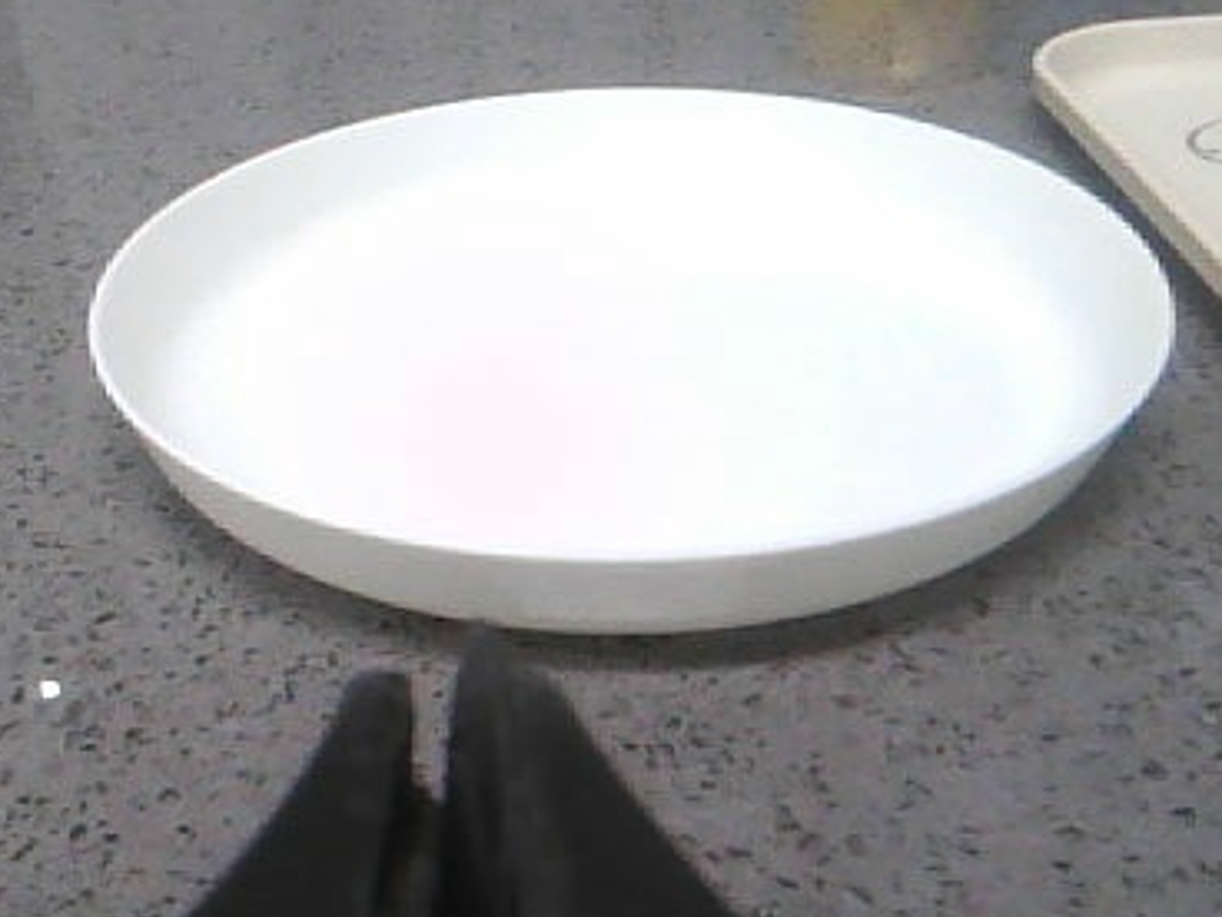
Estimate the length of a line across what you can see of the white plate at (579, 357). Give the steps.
Physical size ≈ 17.0 cm
Edge pixels: (94, 360), (1163, 360)
Size in pixels = 1163 − 94 = 1069 px
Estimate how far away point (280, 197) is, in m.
0.35
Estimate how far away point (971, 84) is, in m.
0.43
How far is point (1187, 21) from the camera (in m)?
0.41
